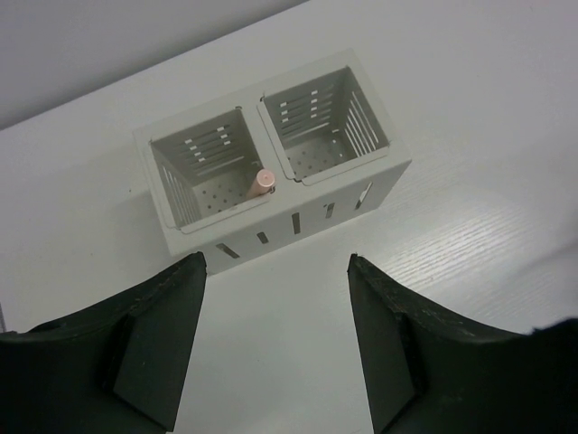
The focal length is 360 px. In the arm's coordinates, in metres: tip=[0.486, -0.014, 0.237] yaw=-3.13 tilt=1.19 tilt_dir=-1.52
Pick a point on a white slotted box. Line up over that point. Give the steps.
White slotted box: at (313, 124)
Going straight down, the gripper lands at: (304, 304)
Error right in the picture ≈ 0.016 m
Error up in the picture ≈ 0.166 m
Picture right, in the arm's axes = (cos(yaw), sin(yaw)) = (cos(-3.13), sin(-3.13)) = (-1.000, -0.012)
Picture up, in the arm's axes = (-sin(yaw), cos(yaw)) = (0.012, -1.000)
Move = error right · picture right + error up · picture up = 0.016 · (-1.000, -0.012) + 0.166 · (0.012, -1.000) = (-0.014, -0.166) m
New position = tip + move = (0.486, -0.014) + (-0.014, -0.166) = (0.472, -0.180) m
Length of the move = √((-0.014)² + (-0.166)²) = 0.167 m
Lined up already (within 0.02 m)? 0.167 ≥ 0.02, so no
